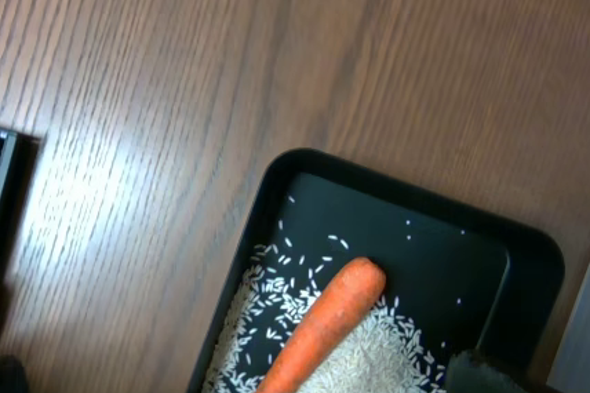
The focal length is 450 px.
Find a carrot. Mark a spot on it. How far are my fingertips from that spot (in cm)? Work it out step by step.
Where the fingertips would meet: pixel (233, 377), depth ≈ 9.5 cm
Carrot: pixel (339, 309), depth ≈ 28.0 cm
Forward = object depth − fingertip depth = 28.0 − 9.5 = 18.5 cm
Right of the fingertips ≈ 6.5 cm
Down from the fingertips ≈ 2.3 cm
Straight-line distance = √(forward² + right² + down²) = √(18.5² + 6.5² + 2.3²) = 19.7 cm
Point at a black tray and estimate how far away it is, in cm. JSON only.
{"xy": [474, 268], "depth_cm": 29.8}
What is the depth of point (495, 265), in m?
0.298
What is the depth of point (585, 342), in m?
0.284
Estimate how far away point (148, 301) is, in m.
0.314
